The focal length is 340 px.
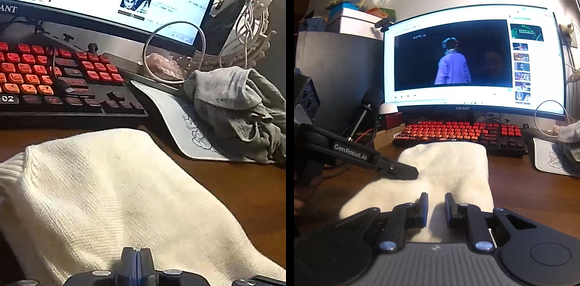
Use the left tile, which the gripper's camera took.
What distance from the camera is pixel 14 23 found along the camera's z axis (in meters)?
0.433

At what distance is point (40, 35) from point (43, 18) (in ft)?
0.231

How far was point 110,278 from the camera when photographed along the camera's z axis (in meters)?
0.105

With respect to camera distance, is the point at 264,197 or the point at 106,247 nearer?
the point at 106,247

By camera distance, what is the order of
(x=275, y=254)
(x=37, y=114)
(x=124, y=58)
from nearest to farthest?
(x=275, y=254)
(x=37, y=114)
(x=124, y=58)

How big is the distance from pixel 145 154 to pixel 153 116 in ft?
0.812

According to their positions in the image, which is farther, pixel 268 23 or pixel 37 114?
pixel 268 23

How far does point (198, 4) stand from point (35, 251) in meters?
0.447

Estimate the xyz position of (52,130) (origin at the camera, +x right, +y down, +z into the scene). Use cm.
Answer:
(-9.2, -1.3, 33.6)

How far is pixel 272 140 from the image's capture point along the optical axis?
46.8 centimetres

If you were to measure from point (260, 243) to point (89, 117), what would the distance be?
0.708 ft

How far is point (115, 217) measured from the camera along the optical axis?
0.173 metres

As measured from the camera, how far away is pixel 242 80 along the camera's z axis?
1.459ft

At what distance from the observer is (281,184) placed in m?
0.442

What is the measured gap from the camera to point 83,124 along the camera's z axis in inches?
14.18

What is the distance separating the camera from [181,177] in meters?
0.222

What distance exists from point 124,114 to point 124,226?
23.2 cm

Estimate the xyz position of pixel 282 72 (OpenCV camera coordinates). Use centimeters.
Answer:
(23.8, -12.6, 53.8)

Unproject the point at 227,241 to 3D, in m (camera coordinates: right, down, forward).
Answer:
(0.051, 0.059, 0.193)

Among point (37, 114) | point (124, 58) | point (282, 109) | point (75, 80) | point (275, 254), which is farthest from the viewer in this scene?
point (124, 58)

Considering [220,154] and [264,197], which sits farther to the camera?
[220,154]

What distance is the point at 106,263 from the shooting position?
0.149 m

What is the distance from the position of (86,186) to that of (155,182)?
4.8 centimetres
